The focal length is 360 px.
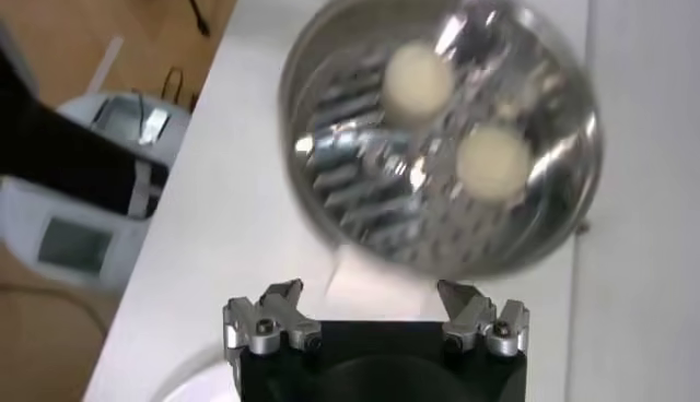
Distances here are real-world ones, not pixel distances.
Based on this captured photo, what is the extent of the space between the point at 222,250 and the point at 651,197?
542 mm

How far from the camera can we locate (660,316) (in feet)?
1.270

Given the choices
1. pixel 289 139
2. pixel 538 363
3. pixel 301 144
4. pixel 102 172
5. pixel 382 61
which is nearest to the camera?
pixel 289 139

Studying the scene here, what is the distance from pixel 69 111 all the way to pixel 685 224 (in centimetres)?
139.9

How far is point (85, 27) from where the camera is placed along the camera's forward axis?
4.573ft

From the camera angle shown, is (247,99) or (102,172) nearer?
(247,99)

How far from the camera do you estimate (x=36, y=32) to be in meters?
1.370

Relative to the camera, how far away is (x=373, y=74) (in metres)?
0.403

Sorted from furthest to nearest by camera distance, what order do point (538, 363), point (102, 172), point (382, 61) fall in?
point (102, 172) > point (538, 363) > point (382, 61)

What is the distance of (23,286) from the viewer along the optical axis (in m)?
1.155

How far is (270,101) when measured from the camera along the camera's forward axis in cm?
54.6

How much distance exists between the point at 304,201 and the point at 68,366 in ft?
4.195

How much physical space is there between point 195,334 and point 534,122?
18.77 inches

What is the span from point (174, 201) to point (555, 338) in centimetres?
55.7

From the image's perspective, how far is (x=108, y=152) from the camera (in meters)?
0.884

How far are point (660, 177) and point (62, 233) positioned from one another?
49.64 inches

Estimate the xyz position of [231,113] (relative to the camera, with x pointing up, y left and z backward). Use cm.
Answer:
(13.6, 18.2, -53.5)

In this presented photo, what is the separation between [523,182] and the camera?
1.176 ft

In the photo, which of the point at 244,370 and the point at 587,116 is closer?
the point at 244,370

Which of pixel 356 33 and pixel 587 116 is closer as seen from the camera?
pixel 587 116

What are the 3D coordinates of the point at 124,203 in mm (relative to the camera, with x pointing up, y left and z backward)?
(4, 609, -954)

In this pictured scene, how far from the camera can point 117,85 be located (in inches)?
53.01

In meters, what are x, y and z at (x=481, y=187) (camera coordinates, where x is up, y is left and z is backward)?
(0.018, -0.127, -0.361)
